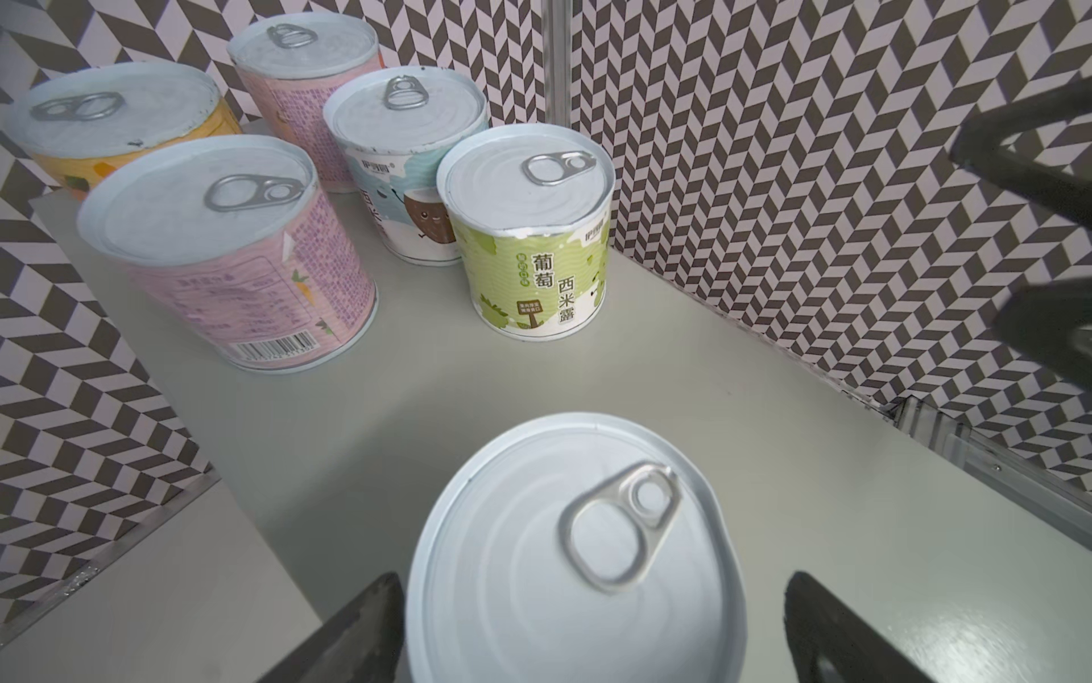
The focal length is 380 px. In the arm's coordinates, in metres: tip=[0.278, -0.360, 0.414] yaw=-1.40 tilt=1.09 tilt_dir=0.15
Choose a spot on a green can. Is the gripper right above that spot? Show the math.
Green can: at (533, 235)
Going straight down, the gripper lands at: (585, 593)
Gap right in the picture ≈ -0.019 m
Gap up in the picture ≈ 0.114 m
Picture right, in the arm's axes = (cos(yaw), sin(yaw)) = (cos(-1.40), sin(-1.40)) = (0.170, -0.985)
Picture up, in the arm's axes = (-sin(yaw), cos(yaw)) = (0.985, 0.170)
Move = gap right × picture right + gap up × picture up = -0.019 × (0.170, -0.985) + 0.114 × (0.985, 0.170) = (0.109, 0.038) m
New position = tip + move = (0.278, -0.360) + (0.109, 0.038) = (0.387, -0.322) m
Distance to move = √(0.109² + 0.038²) = 0.115 m
Lined up (within 0.02 m)? 0.115 ≥ 0.02, so no
